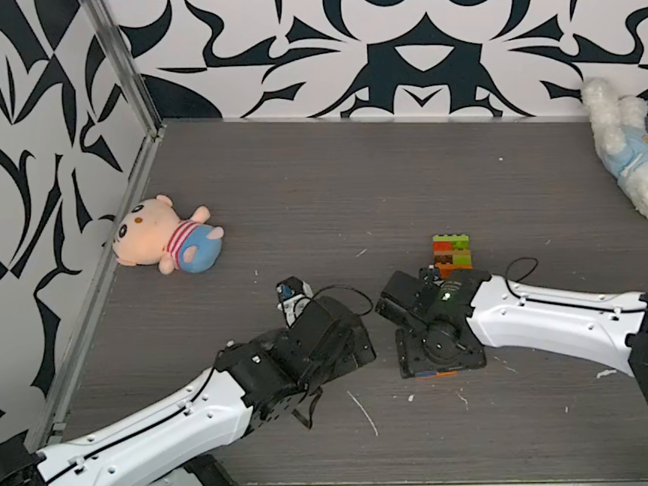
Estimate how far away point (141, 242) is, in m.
0.948
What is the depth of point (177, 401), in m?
0.525
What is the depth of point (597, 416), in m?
0.849
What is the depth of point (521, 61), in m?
1.165
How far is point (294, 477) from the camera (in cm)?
79.7
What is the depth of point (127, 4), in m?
1.043
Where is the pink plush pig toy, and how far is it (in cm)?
(148, 231), 94.9 cm
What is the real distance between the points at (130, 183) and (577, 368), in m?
0.940
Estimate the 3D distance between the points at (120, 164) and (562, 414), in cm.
94.9
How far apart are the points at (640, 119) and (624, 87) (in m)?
0.078
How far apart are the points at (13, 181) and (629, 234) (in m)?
1.032
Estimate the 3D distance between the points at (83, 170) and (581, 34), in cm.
96.9
